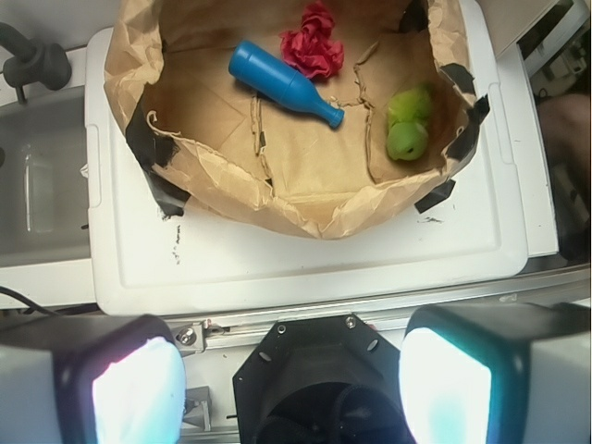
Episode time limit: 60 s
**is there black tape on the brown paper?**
Yes, there is.

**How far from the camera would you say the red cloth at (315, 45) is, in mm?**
266 mm

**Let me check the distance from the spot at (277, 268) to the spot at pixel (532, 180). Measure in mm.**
259 mm

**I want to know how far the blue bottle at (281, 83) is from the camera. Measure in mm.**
266 mm

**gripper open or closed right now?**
Open.

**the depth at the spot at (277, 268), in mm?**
279 mm

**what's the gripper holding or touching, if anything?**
Nothing.

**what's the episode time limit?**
The episode time limit is 60 s.

